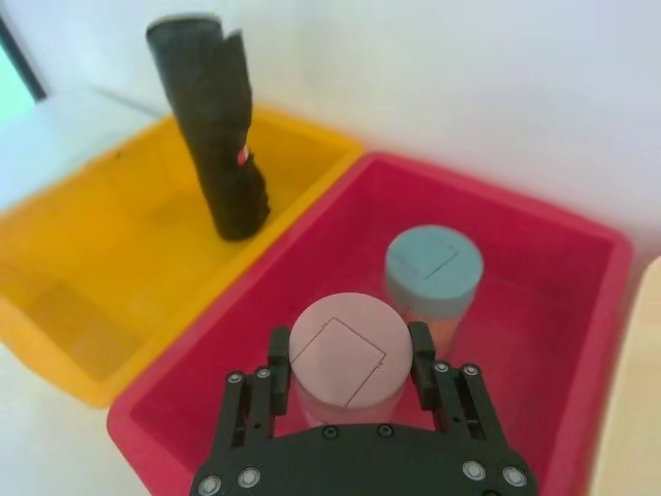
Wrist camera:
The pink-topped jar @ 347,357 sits 160mm from the camera.
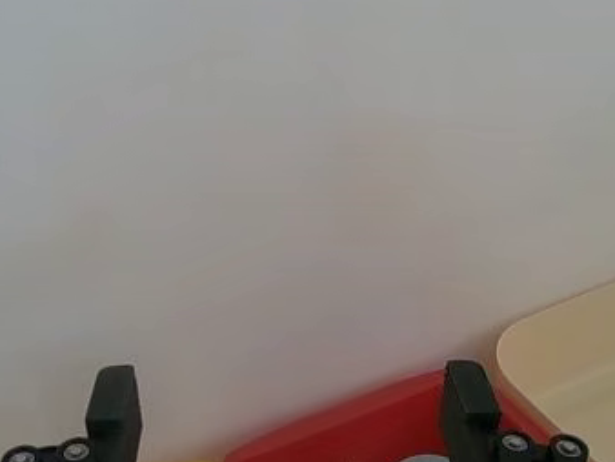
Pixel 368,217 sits 418mm from the camera.
